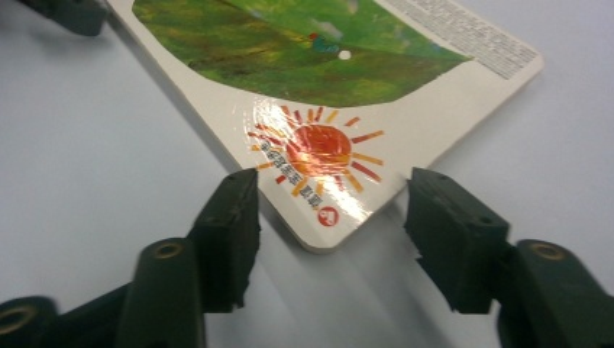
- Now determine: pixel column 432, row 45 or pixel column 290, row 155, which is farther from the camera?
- pixel column 432, row 45
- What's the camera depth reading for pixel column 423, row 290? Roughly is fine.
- ~0.10 m
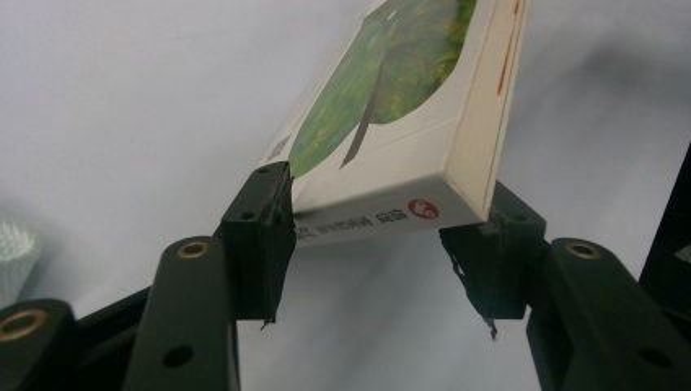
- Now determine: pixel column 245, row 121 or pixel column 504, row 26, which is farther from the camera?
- pixel column 245, row 121
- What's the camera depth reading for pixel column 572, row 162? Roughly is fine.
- ~0.21 m
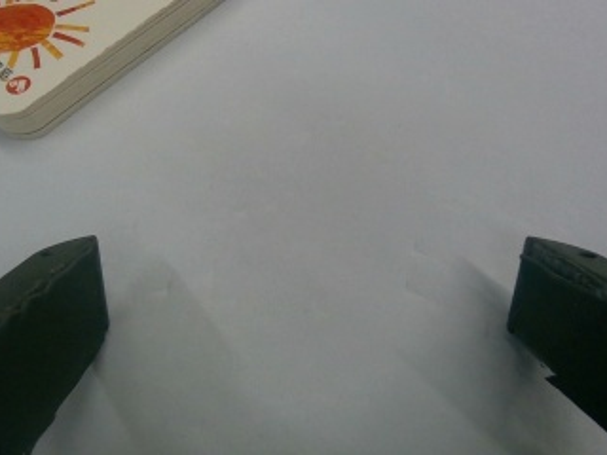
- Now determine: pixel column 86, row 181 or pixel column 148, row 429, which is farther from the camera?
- pixel column 86, row 181
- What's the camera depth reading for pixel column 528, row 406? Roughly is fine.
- ~0.09 m
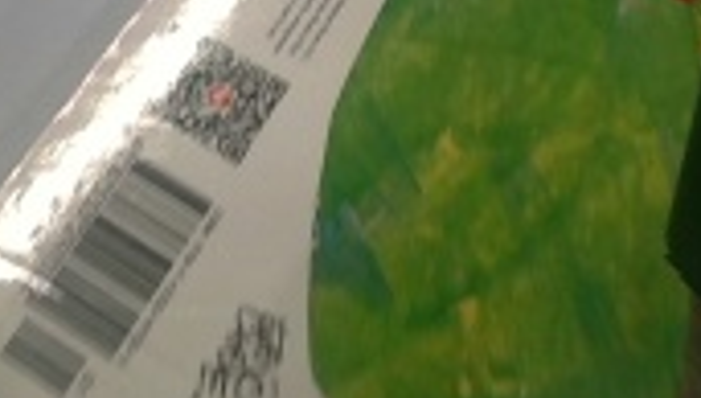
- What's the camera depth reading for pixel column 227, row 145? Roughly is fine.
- ~0.12 m
